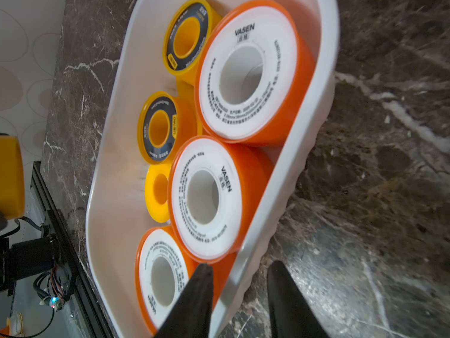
1. How far is the fingertip position from the plain yellow spool at pixel (158, 173)? Use centimetres. A rough figure will do. Spell it out.
thirteen centimetres
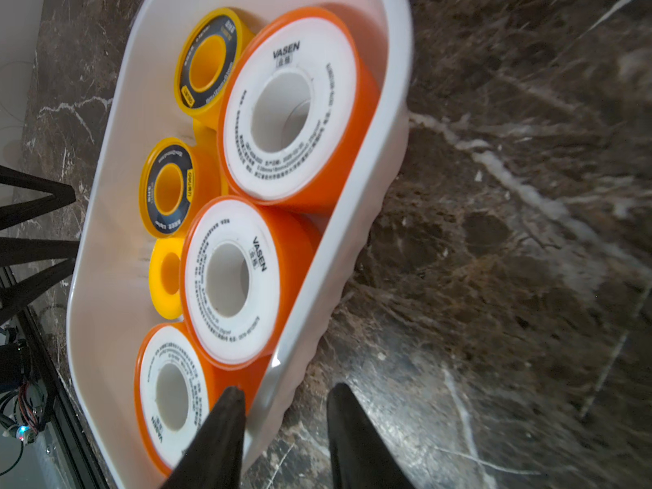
2. How far is the fingertip position from the plain yellow spool at pixel (168, 248)? Use centimetres. A rough figure will do. Spell it out.
thirteen centimetres
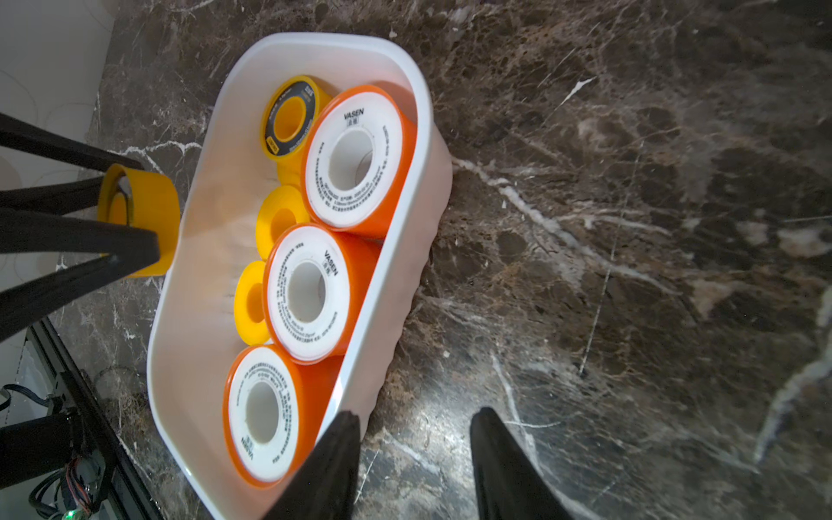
3. How far is the fingertip position from the plain yellow spool at pixel (284, 212)? Use centimetres. A rough figure will do. Spell it out.
seventeen centimetres
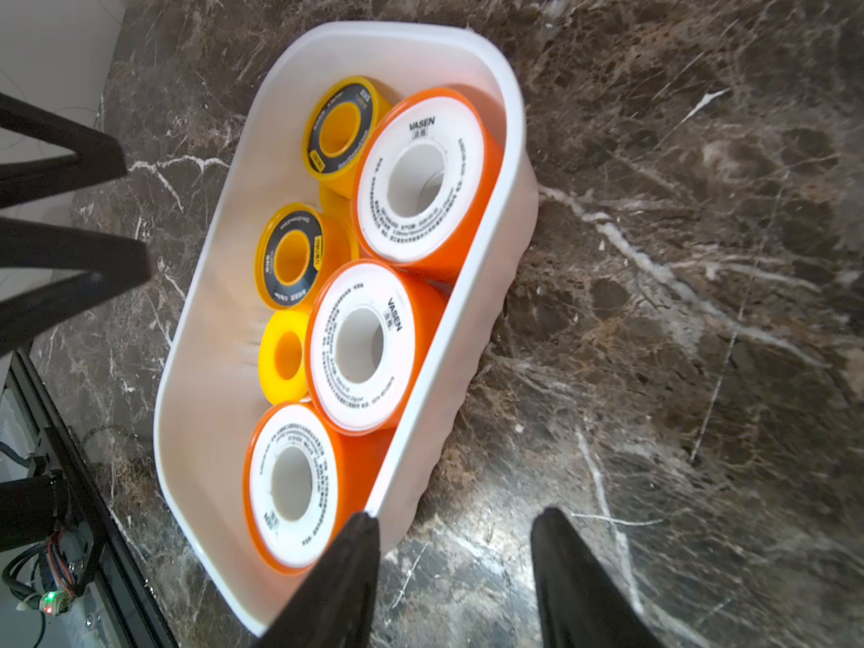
4. How far is the fingertip position from the plain yellow spool at pixel (281, 352)? Use centimetres. A rough figure will do. Spell it out.
eighteen centimetres
